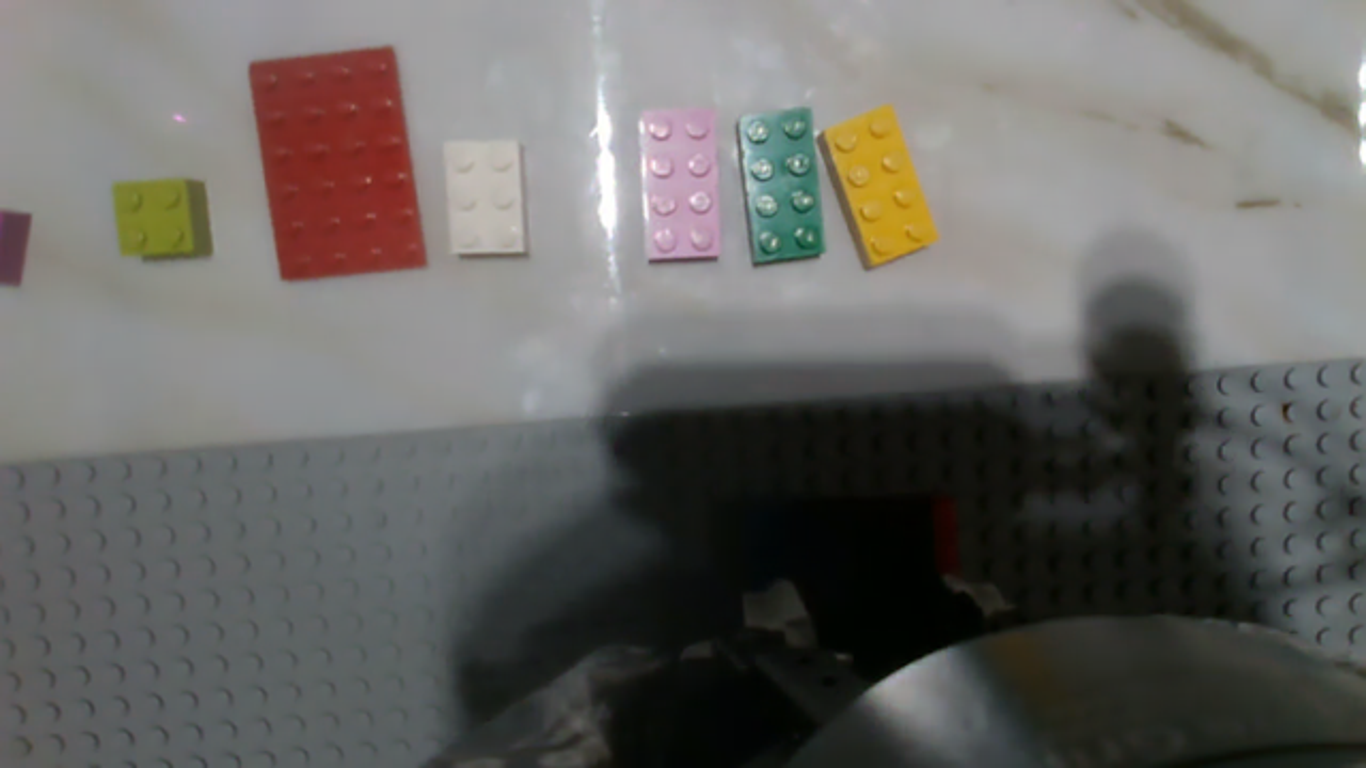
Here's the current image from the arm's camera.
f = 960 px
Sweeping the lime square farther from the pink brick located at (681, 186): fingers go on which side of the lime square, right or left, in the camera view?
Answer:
right
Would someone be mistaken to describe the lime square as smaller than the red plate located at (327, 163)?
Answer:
no
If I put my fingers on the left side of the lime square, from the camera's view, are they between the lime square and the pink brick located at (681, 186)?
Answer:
no
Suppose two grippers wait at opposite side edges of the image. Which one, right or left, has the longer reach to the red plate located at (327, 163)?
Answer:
right
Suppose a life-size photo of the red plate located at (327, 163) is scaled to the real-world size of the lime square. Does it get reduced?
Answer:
yes
